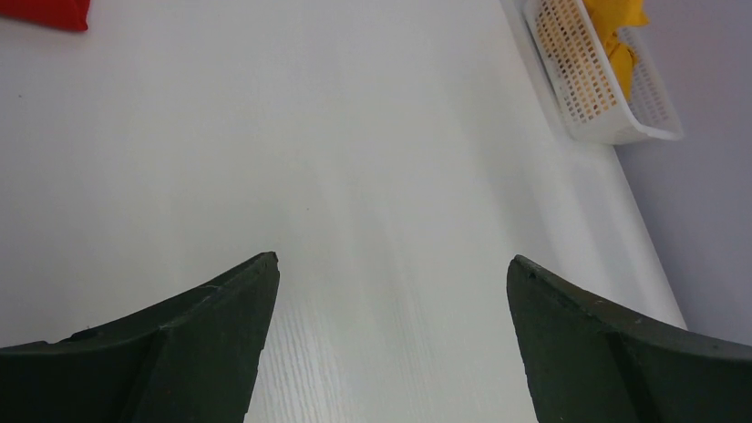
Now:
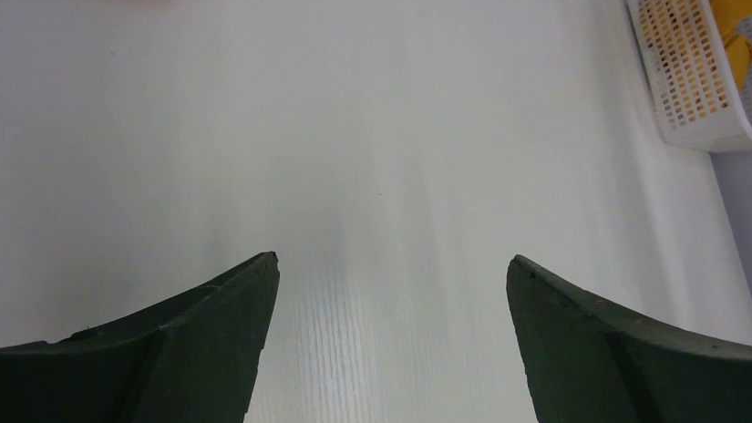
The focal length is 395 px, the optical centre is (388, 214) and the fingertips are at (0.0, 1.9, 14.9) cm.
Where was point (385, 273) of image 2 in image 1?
[334, 283]
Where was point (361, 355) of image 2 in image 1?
[318, 364]
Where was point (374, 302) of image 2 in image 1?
[326, 310]
